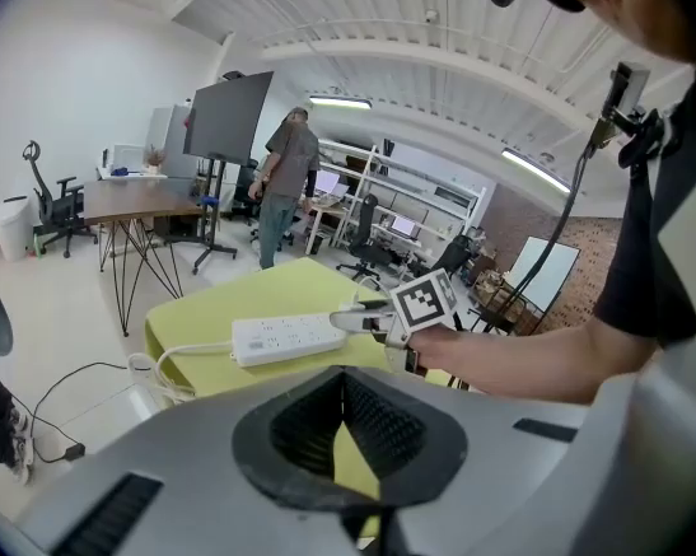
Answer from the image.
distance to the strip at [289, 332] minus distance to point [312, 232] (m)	-2.26
